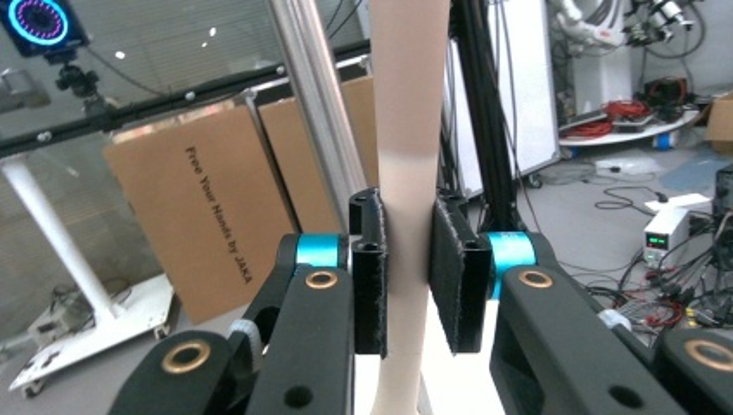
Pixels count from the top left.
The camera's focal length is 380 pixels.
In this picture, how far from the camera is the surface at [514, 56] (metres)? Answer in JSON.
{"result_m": 2.12}
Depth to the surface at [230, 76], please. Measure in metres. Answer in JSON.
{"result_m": 1.03}
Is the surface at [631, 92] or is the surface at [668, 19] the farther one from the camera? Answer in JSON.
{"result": "surface at [631, 92]"}
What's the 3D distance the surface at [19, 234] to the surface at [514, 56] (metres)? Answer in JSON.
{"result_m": 3.04}
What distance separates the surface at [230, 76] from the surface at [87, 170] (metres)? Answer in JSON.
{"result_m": 1.83}
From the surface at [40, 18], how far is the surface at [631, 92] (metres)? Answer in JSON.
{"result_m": 3.20}
